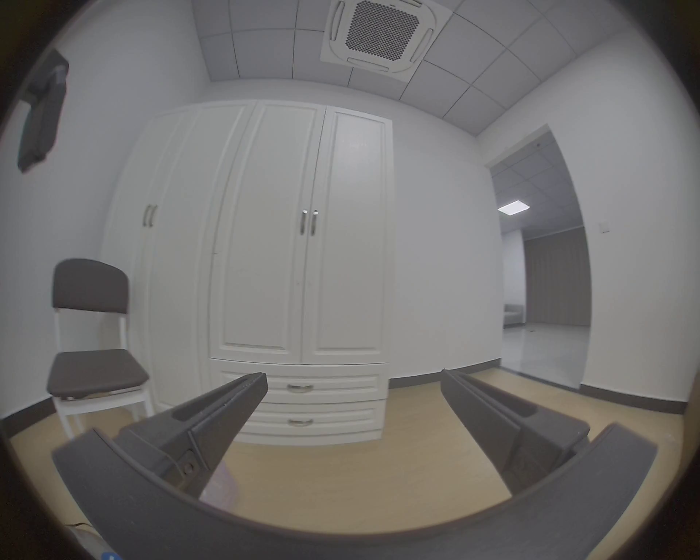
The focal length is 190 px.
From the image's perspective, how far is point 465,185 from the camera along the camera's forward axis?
169.7 centimetres

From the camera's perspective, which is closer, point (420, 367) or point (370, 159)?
point (370, 159)

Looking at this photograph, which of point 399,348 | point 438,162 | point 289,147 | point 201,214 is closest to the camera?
point 201,214

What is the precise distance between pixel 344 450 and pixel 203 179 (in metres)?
1.436

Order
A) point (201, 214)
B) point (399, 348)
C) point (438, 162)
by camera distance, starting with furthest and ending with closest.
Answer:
point (438, 162)
point (399, 348)
point (201, 214)

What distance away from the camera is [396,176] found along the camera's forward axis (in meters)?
1.502

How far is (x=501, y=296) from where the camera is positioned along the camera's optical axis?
1.713 metres

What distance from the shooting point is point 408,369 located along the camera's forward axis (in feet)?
4.713

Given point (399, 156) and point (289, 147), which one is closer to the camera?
point (289, 147)

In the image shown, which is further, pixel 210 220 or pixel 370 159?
pixel 370 159

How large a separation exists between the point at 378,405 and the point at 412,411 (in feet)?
1.518

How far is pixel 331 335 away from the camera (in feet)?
2.543

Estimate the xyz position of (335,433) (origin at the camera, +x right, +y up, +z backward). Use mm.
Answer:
(-67, -727, -746)

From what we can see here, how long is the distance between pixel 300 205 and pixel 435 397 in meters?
1.552

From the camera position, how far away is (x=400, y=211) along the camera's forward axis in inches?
58.37

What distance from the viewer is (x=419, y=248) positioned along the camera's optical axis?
150.0 cm

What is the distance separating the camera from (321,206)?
79.4cm

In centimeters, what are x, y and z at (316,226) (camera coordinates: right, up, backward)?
(-14.3, 23.0, -78.5)

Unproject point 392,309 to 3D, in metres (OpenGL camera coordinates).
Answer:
(0.189, -0.131, -0.832)

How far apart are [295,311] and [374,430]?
705 mm

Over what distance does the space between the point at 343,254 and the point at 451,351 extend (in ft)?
4.623

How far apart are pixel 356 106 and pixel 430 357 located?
2.476 metres

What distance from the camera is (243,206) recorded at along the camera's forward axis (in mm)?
717
